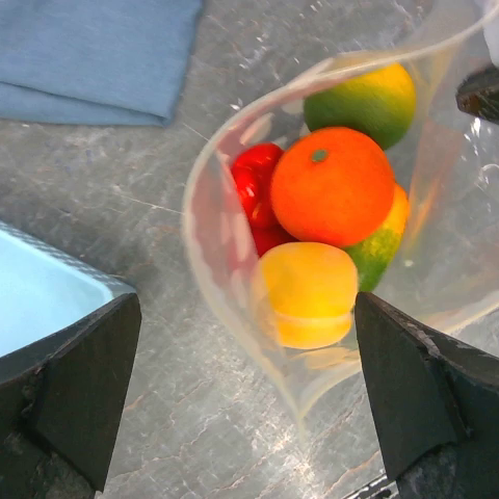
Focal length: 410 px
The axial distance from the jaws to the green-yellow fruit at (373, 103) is one hundred fifty-one millimetres.
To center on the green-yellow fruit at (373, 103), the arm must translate right.
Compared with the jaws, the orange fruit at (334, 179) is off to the right.
